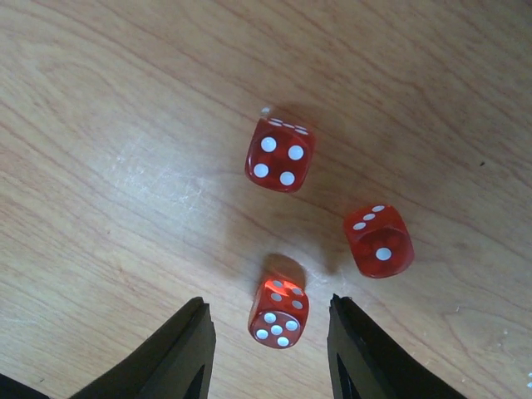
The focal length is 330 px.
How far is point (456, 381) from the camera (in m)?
0.120
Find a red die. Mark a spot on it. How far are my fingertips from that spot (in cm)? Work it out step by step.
Where the fingertips would meet: at (270, 314), depth ≈ 9.5 cm
Red die: at (376, 230), depth ≈ 8.6 cm
Ahead = object depth - fingertip depth = 8.6 - 9.5 = -0.9 cm
Right of the fingertips ≈ 2.8 cm
Down from the fingertips ≈ -2.5 cm
Straight-line distance = sqrt(ahead^2 + right^2 + down^2) = sqrt((-0.9)^2 + 2.8^2 + (-2.5)^2) = 3.9 cm
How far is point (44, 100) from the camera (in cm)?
9.6
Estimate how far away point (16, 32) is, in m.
0.090
